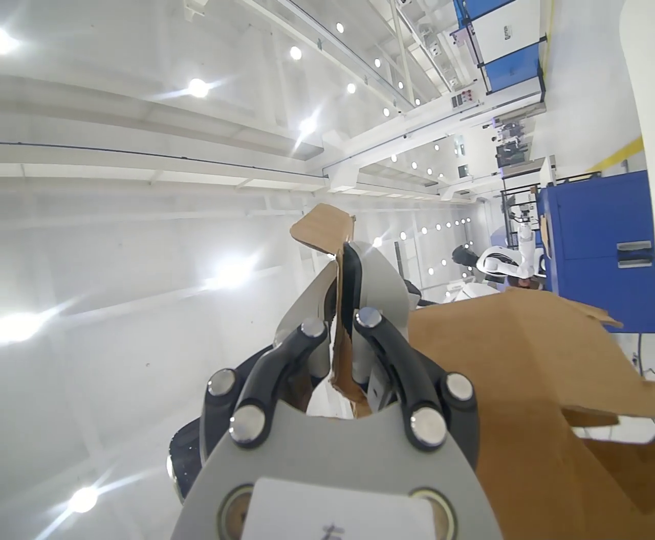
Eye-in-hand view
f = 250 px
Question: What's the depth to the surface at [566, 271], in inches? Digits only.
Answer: 40.4

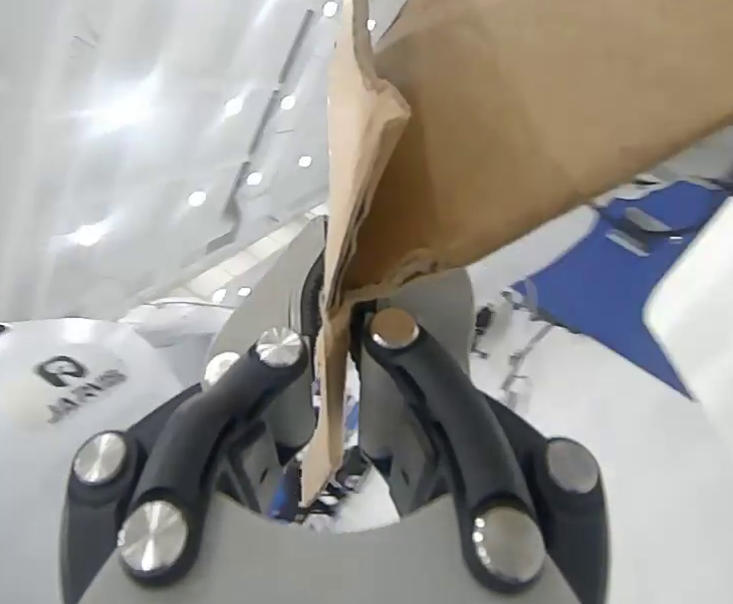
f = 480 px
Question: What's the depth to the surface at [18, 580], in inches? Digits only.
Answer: 11.3

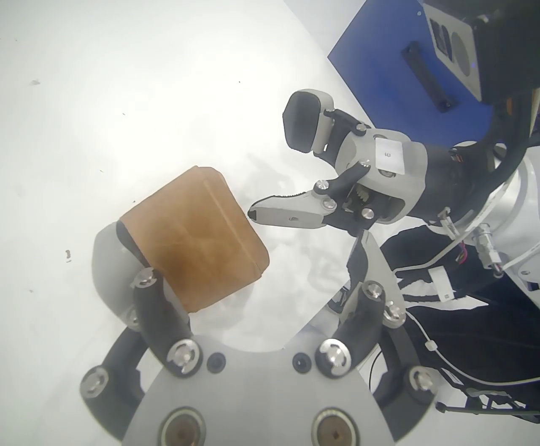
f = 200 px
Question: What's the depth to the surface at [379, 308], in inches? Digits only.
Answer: 3.0

